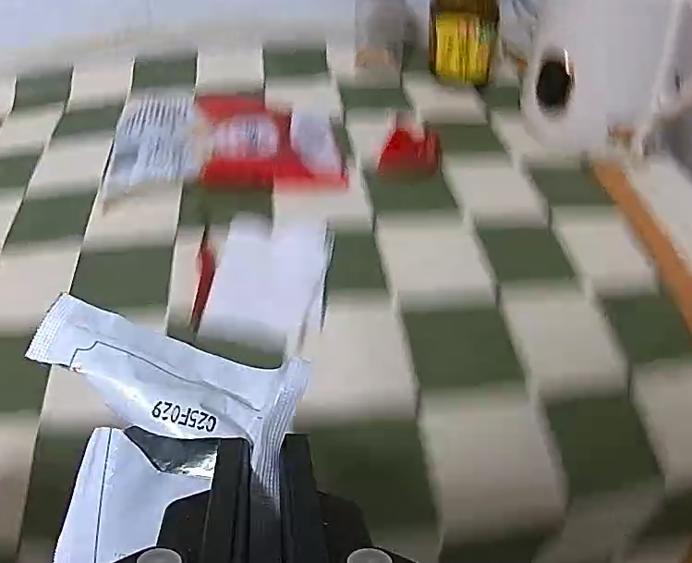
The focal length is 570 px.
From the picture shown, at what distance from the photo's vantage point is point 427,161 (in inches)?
18.15

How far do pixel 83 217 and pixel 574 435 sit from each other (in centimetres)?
38.1

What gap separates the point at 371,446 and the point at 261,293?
0.123m

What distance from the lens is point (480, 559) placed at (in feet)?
0.880

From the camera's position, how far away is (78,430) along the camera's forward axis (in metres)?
0.277

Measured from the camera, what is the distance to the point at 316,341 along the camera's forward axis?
1.074ft

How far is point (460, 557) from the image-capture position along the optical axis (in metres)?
0.263

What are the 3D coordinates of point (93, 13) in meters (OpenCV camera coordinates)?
(-0.273, -0.308, 0.536)

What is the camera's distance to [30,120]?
1.704 ft

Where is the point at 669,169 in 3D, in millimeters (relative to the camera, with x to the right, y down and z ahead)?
(323, -111, 483)

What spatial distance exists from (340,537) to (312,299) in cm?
27.2

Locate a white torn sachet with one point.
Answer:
(175, 385)

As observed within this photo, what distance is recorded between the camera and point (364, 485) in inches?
10.52

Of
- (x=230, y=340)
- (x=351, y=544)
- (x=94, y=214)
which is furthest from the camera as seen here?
(x=94, y=214)

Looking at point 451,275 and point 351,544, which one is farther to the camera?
point 451,275

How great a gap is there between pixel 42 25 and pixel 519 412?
0.614 meters

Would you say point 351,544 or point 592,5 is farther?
point 592,5

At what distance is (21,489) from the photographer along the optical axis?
25.0 cm
